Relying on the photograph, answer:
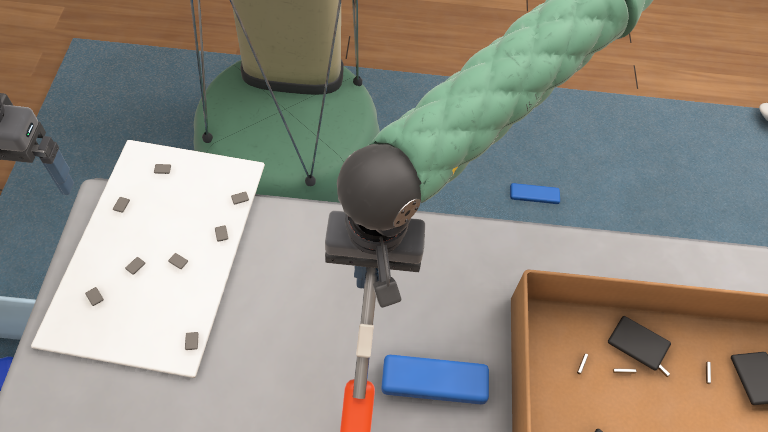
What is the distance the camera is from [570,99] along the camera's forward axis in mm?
2291

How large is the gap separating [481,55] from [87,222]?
2.300 ft

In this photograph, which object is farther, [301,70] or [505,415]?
[301,70]

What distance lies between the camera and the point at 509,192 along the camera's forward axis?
2078mm

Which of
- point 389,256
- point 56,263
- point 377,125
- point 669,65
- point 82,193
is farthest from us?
point 669,65

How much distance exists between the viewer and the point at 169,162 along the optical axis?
1150 millimetres

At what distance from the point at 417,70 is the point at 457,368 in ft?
5.060

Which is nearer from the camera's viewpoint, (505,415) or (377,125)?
(505,415)

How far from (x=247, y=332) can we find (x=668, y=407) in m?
0.613

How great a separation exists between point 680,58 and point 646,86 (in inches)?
8.11

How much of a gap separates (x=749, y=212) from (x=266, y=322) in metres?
1.677

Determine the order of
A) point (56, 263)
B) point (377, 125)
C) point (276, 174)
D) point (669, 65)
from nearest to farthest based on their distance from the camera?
point (56, 263)
point (276, 174)
point (377, 125)
point (669, 65)

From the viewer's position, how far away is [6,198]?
1.972m

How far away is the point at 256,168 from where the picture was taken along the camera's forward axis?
1.153m

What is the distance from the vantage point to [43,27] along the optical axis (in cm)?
235.1

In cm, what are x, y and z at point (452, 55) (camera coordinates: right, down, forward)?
(23.7, -55.6, 238.5)

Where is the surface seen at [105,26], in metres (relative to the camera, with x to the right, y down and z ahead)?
(-0.958, -0.652, 2.369)

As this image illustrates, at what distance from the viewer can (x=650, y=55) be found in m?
2.438

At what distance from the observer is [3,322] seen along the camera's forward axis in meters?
1.662

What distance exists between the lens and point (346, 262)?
0.802 m

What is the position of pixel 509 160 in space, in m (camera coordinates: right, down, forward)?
(0.390, -0.173, 2.142)

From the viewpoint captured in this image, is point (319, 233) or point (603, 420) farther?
point (319, 233)

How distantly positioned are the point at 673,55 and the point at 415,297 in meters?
1.838
